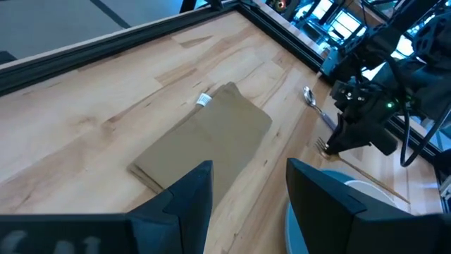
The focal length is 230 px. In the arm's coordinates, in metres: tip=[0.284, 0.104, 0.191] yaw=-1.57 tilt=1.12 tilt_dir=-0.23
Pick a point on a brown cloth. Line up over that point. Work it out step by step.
Brown cloth: at (220, 132)
Where the gripper would land: below the picture
Gap right in the picture ≈ 0.056 m
Gap up in the picture ≈ 0.175 m
Picture right, in the arm's axes = (cos(yaw), sin(yaw)) = (cos(-1.57), sin(-1.57)) = (0.001, -1.000)
Picture up, in the arm's axes = (-sin(yaw), cos(yaw)) = (1.000, 0.001)
Move = gap right · picture right + gap up · picture up = 0.056 · (0.001, -1.000) + 0.175 · (1.000, 0.001) = (0.175, -0.056) m
New position = tip + move = (0.284, 0.104) + (0.175, -0.056) = (0.459, 0.048) m
Length of the move = √(0.175² + (-0.056)²) = 0.184 m
Lined up before moving (within 0.02 m)? 0.184 ≥ 0.02, so no
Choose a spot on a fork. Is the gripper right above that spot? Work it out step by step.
Fork: at (334, 158)
Where the gripper would land: below the picture
Gap right in the picture ≈ 0.314 m
Gap up in the picture ≈ 0.206 m
Picture right, in the arm's axes = (cos(yaw), sin(yaw)) = (cos(-1.57), sin(-1.57)) = (0.001, -1.000)
Picture up, in the arm's axes = (-sin(yaw), cos(yaw)) = (1.000, 0.001)
Move = gap right · picture right + gap up · picture up = 0.314 · (0.001, -1.000) + 0.206 · (1.000, 0.001) = (0.206, -0.314) m
New position = tip + move = (0.284, 0.104) + (0.206, -0.314) = (0.490, -0.210) m
Length of the move = √(0.206² + (-0.314)²) = 0.376 m
Lined up (within 0.02 m)? 0.376 ≥ 0.02, so no
